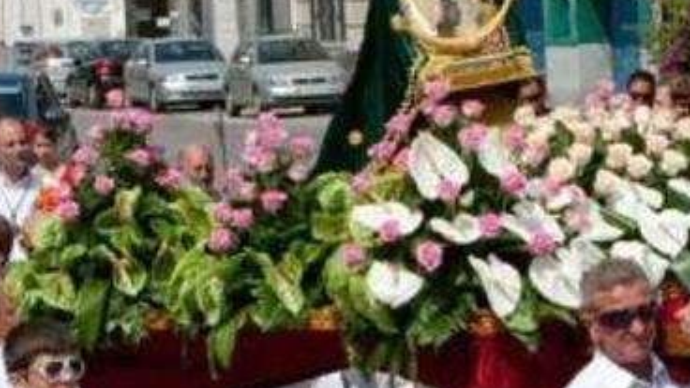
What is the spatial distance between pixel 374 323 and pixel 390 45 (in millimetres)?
9107

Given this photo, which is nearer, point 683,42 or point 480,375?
point 480,375

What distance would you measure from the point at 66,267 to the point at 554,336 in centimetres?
152

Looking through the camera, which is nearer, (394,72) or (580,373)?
(580,373)

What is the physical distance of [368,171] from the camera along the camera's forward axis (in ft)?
35.3

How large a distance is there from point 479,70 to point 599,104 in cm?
833

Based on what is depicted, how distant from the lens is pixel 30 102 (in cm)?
3337

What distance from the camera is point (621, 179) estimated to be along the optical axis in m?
10.4

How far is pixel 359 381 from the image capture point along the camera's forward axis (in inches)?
468

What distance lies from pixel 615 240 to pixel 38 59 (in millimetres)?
61052

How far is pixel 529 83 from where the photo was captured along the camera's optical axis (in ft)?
62.7

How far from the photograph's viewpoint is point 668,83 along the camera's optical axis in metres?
20.8

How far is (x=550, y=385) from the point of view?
10389mm

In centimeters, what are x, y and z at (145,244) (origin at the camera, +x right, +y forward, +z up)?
(-58, 1090, -15)

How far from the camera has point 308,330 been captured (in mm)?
10587

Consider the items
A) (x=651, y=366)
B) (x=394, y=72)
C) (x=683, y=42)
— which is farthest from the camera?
(x=683, y=42)

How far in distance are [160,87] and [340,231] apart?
1952 inches

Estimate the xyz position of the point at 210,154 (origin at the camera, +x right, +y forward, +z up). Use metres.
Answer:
(-0.52, 14.69, 0.15)

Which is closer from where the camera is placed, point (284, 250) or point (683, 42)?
point (284, 250)

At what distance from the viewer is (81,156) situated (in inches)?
442

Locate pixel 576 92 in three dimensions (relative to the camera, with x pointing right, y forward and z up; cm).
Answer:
(308, 5043, 135)

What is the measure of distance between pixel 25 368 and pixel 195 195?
1104mm

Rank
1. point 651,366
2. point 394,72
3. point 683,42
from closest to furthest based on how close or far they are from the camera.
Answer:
1. point 651,366
2. point 394,72
3. point 683,42
